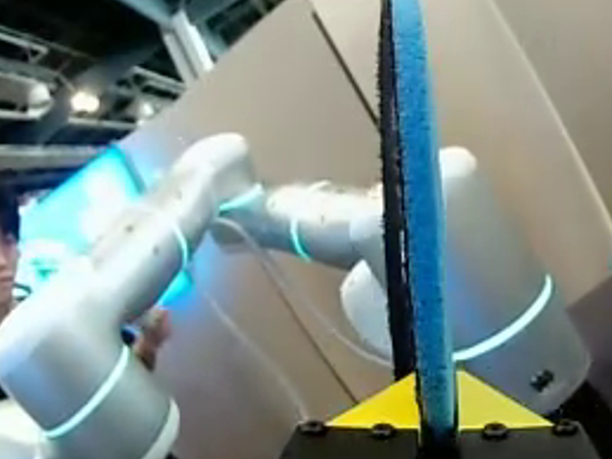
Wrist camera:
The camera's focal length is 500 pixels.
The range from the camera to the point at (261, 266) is 84.2 in.
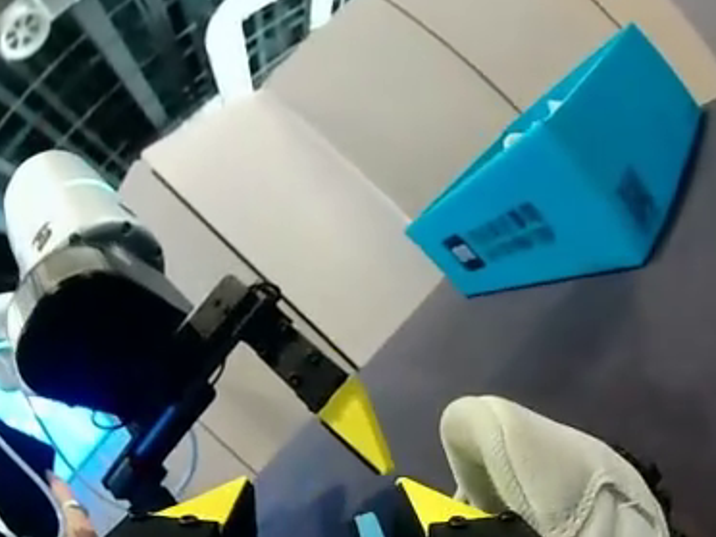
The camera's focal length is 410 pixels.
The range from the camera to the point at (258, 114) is 71.4 in.
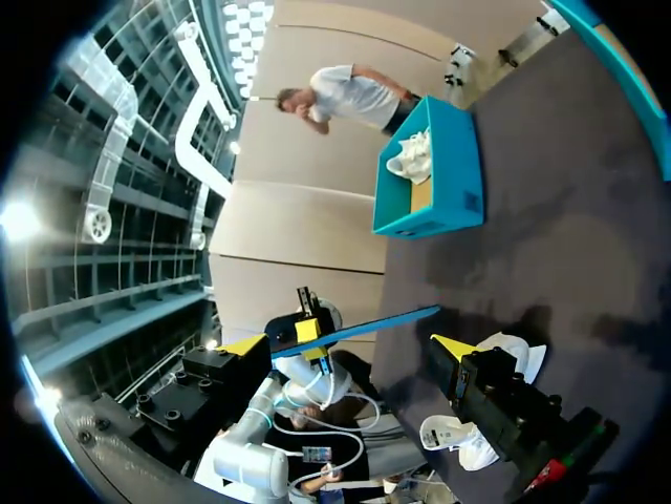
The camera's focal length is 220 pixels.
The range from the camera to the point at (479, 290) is 15.8 in.
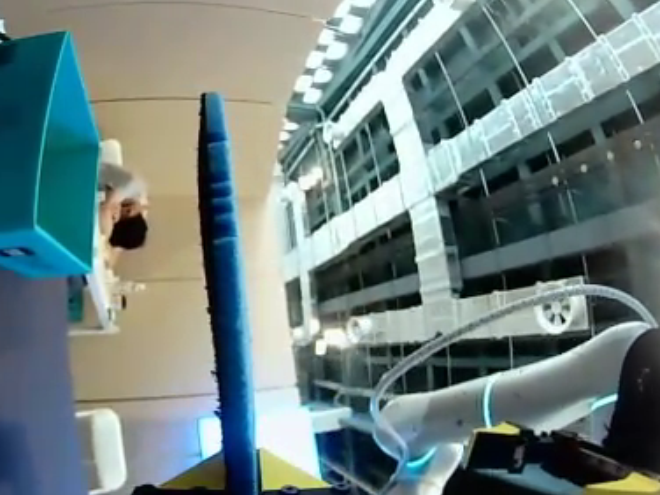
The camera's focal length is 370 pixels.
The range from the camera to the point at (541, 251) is 159.2 in.
